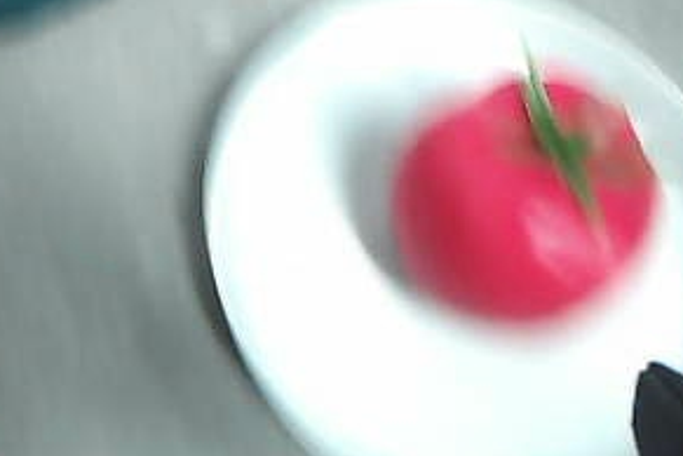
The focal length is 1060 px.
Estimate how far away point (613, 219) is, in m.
0.296
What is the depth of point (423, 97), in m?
0.373
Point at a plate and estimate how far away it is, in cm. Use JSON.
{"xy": [472, 428], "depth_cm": 32.6}
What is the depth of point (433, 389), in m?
0.329
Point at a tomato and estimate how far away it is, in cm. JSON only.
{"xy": [524, 193], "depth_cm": 29.1}
